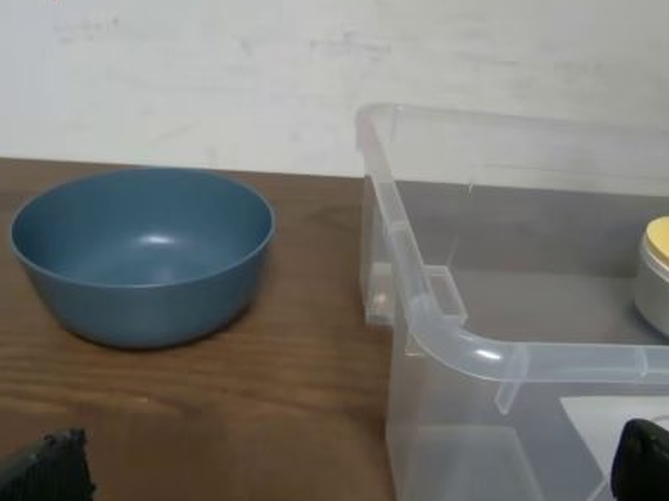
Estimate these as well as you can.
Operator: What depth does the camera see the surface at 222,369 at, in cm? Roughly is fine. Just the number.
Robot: 34
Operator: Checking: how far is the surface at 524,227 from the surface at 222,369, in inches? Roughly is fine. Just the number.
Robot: 10
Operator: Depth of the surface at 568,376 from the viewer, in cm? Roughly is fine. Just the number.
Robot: 17
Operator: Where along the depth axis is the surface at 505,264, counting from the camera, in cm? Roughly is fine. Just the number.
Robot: 45
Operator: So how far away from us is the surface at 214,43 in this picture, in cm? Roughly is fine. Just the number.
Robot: 54
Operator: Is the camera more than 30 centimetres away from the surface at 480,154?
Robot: Yes.
